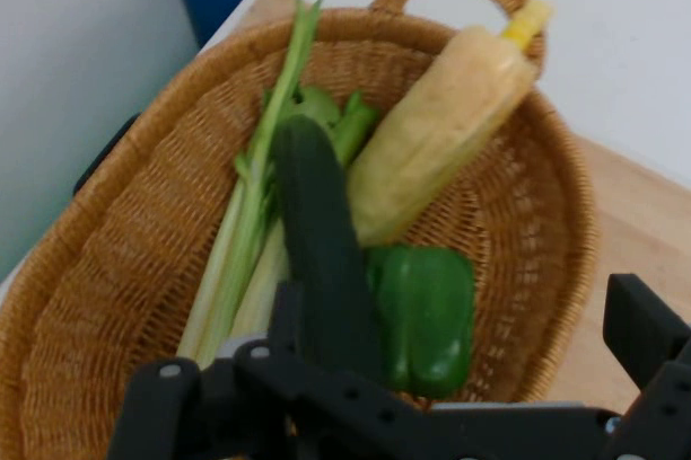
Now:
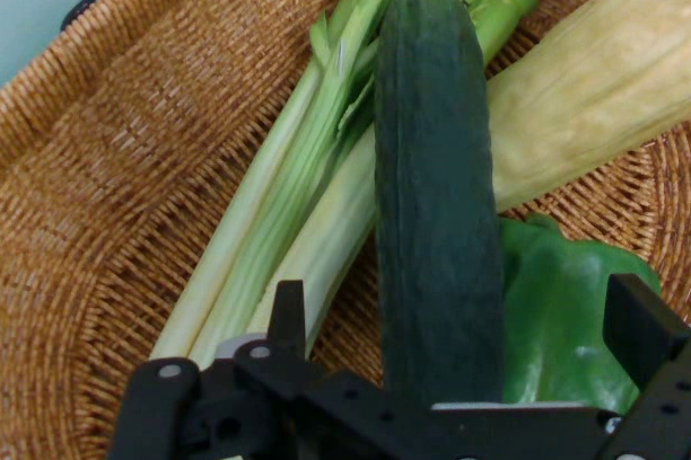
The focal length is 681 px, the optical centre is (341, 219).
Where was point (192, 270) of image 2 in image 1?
[184, 327]
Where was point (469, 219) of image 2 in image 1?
[336, 245]
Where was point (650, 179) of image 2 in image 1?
[479, 210]
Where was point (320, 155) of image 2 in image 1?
[253, 233]
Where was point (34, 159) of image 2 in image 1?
[72, 271]
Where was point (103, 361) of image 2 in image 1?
hidden
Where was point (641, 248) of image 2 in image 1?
[484, 255]
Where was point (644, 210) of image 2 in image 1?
[480, 230]
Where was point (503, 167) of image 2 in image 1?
[364, 216]
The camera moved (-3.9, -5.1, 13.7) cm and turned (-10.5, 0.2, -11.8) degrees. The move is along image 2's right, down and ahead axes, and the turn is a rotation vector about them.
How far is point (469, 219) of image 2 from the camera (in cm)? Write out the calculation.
In image 1: (336, 245)
Lens distortion: small
Corrected for the turn = (336, 245) rotated by (10.5, -0.2, 11.8) degrees = (341, 119)
Parallax in x = 341 - 469 = -128 px
Pixels from centre = 341 - 341 = 0 px
Depth = (focal length · move right - pixels from centre · move ahead) / parallax = (681 · (-3.9) - 0 · 13.7) / (-128) = (-2655.9 - 0) / (-128) = -2655.9 / (-128) = 20.7 cm
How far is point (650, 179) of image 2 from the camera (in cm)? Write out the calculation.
In image 1: (479, 210)
Lens distortion: small
Corrected for the turn = (479, 210) rotated by (10.5, -0.2, 11.8) degrees = (491, 113)
Parallax in x = 491 - 650 = -159 px
Pixels from centre = 491 - 341 = 150 px
Depth = (focal length · move right - pixels from centre · move ahead) / parallax = (681 · (-3.9) - 150 · 13.7) / (-159) = (-2655.9 - 2055) / (-159) = -4710.9 / (-159) = 29.6 cm
